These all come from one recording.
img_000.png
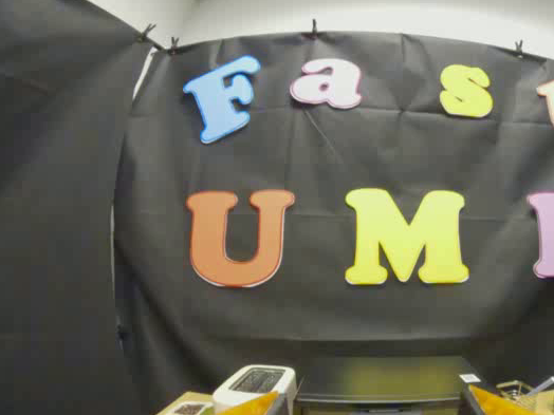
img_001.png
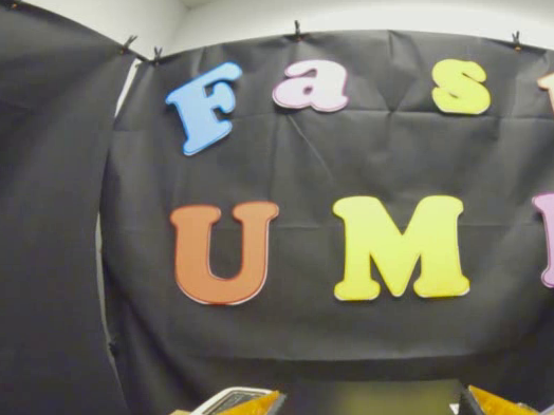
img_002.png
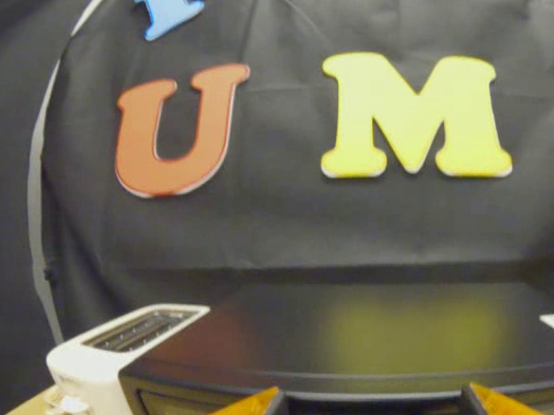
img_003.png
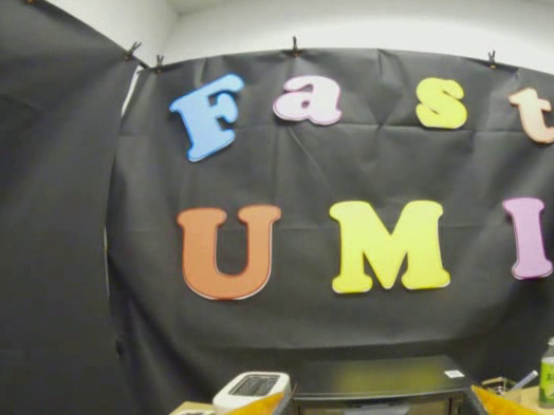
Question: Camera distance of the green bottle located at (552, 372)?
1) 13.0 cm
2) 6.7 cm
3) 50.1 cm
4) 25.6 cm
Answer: 3

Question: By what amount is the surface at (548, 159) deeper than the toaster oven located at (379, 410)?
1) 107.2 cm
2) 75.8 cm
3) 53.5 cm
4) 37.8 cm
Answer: 3

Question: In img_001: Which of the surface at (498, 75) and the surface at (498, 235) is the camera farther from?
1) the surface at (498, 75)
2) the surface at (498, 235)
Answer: 1

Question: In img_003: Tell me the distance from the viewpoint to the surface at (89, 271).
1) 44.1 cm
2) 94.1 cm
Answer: 2

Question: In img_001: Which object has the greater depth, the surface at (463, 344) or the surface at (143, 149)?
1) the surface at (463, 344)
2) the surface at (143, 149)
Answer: 2

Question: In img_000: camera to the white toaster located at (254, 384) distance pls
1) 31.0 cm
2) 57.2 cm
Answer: 2

